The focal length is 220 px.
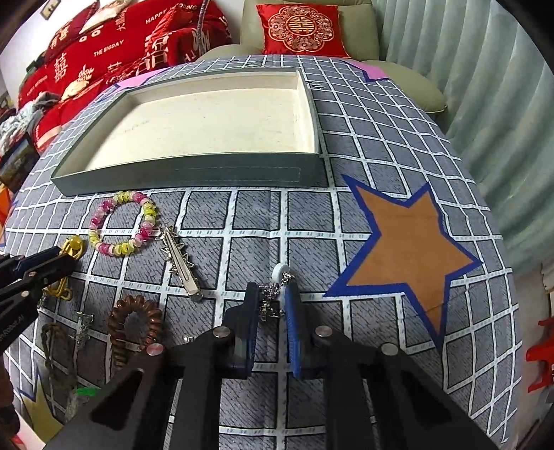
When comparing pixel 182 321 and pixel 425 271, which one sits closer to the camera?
pixel 182 321

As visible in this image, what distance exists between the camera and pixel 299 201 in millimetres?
167

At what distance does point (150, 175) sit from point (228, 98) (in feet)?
0.572

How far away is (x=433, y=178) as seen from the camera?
197 mm

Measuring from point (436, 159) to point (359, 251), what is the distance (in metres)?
0.196

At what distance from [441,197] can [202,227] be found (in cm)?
23.2

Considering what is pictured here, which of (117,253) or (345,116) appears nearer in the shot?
(117,253)

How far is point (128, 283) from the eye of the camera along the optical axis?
127mm

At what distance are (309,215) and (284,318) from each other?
76mm

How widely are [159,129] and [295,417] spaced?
0.306 meters

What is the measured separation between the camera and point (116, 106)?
0.793ft

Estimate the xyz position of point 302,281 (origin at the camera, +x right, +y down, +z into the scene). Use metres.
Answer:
(0.016, 0.035, 0.133)

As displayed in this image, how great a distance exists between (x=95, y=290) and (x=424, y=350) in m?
0.247

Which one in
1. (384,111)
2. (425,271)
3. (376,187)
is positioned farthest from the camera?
(384,111)

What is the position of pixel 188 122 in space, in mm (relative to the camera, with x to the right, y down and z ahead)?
(-104, -124, 227)

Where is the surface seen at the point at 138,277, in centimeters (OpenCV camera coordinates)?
(-9.9, 3.7, 12.9)

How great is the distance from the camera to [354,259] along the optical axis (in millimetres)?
142

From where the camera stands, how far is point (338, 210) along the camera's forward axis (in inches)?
6.40

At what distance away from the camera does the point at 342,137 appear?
0.218m

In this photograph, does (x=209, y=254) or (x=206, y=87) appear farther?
(x=206, y=87)

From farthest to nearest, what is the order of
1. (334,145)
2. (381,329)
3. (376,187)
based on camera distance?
(334,145)
(376,187)
(381,329)

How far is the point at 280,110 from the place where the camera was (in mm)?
242

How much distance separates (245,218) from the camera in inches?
6.18
